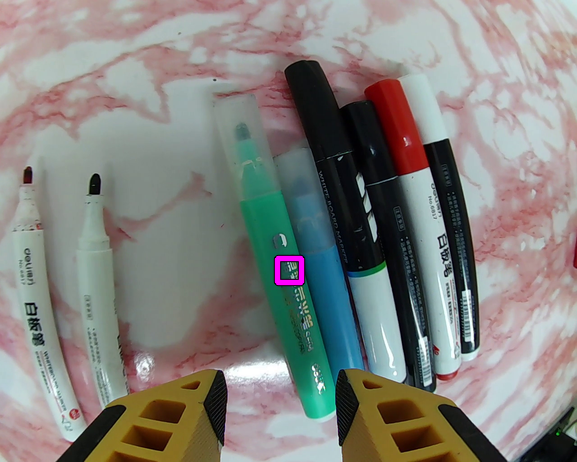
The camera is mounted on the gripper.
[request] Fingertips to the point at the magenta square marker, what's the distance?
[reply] 3.5 centimeters.
